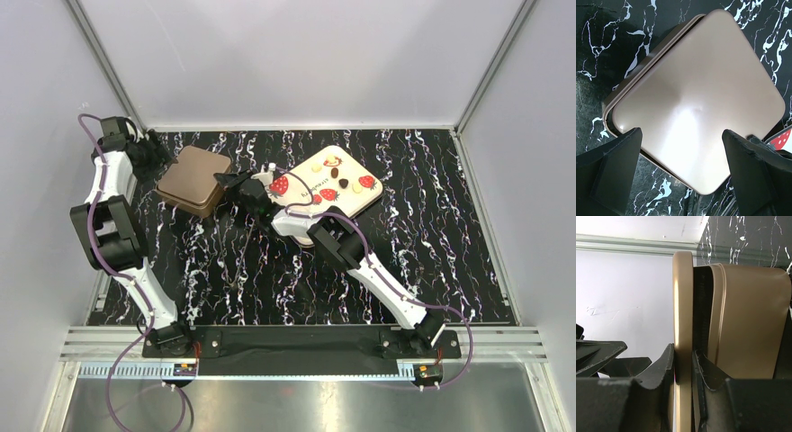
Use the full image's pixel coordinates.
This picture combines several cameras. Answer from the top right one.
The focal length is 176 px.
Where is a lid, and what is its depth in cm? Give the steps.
Position in the image: (697, 90)
Edge pixels: (646, 158), (752, 49)
Apparent size = sqrt((752 - 646)^2 + (158 - 49)^2) = 152 px
True size ≈ 19.0 cm
Distance from the camera = focal length * true size / apparent size = 176 * 19.0 / 152 = 22.0 cm
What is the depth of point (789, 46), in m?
0.357
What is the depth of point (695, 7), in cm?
25.6
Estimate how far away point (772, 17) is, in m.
0.321
